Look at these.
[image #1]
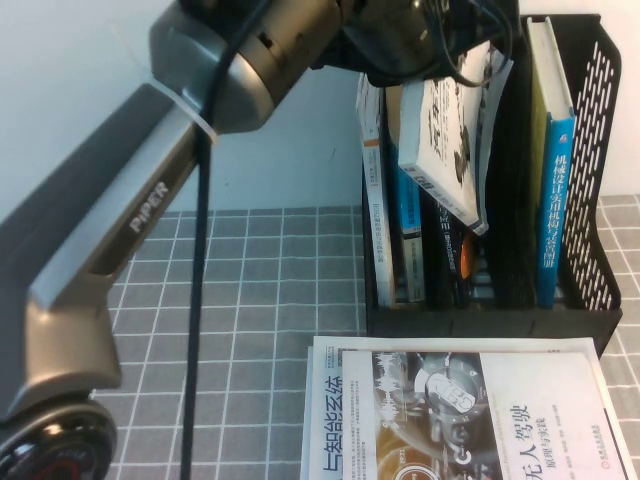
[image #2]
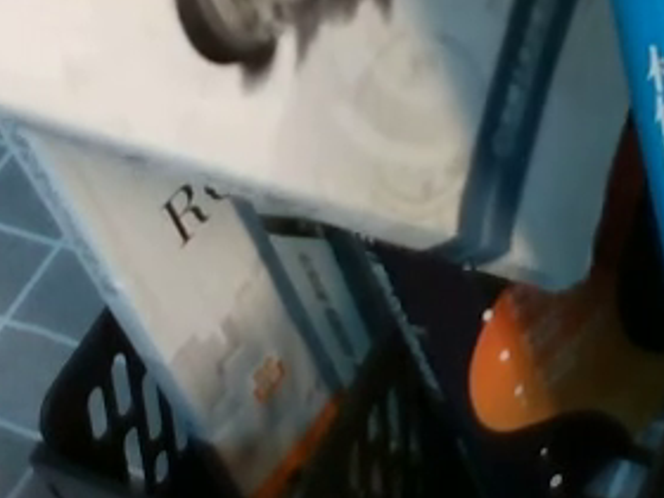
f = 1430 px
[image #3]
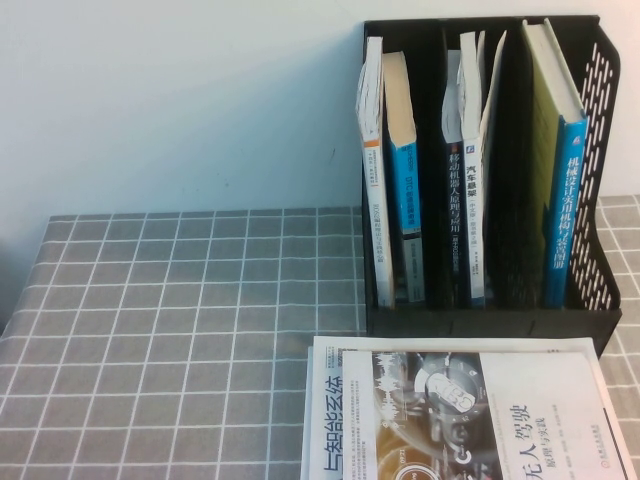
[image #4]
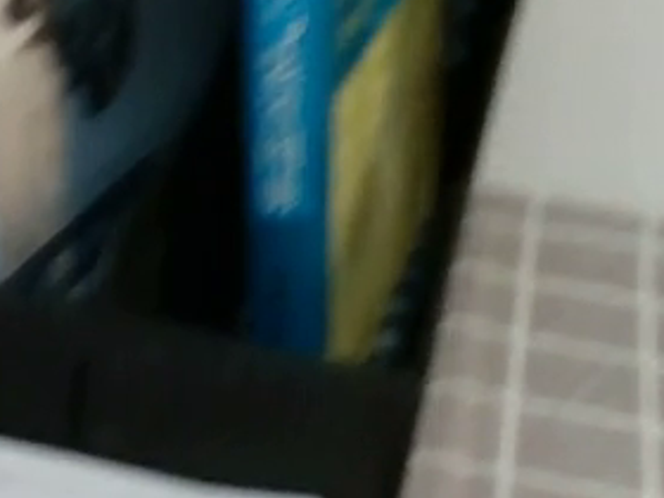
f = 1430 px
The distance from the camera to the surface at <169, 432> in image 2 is 45cm.
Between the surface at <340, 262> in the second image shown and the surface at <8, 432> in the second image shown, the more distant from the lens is the surface at <8, 432> in the second image shown.
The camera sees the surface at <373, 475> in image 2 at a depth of 40cm.
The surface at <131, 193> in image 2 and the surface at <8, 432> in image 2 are 17cm apart.
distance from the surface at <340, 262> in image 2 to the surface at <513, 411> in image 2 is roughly 6cm
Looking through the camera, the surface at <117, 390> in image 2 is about 42cm away.
